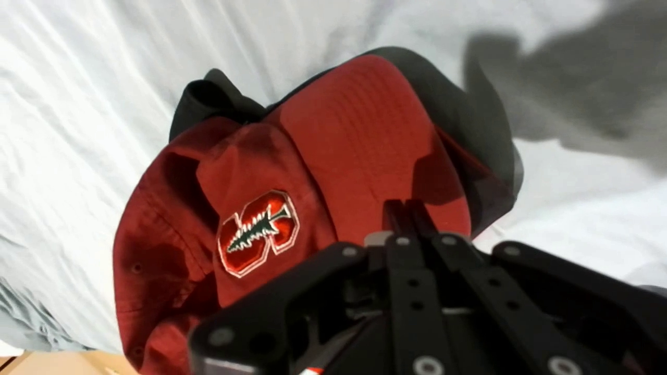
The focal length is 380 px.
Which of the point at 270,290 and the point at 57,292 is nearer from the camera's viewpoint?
the point at 270,290

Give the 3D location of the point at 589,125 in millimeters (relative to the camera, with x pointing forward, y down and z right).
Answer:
(197, -33, 131)

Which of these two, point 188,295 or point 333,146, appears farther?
point 188,295

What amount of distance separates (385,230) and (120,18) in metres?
0.284

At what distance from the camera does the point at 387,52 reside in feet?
0.729

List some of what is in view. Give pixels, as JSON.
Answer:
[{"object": "maroon cap", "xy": [365, 135]}]

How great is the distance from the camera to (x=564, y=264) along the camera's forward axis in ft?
0.375

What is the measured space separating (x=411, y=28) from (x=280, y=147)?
0.097 meters

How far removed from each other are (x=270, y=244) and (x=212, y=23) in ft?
0.545

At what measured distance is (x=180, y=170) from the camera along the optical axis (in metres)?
0.252

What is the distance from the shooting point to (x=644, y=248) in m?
0.220

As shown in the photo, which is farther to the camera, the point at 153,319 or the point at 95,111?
the point at 95,111

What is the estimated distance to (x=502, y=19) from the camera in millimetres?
187

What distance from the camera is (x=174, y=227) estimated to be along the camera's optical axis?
9.87 inches

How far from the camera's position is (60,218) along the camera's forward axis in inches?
23.53

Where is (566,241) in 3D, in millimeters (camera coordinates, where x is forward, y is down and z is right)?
(239, 33, 145)

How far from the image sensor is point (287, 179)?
196 millimetres

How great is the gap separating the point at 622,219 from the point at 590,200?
2.0cm
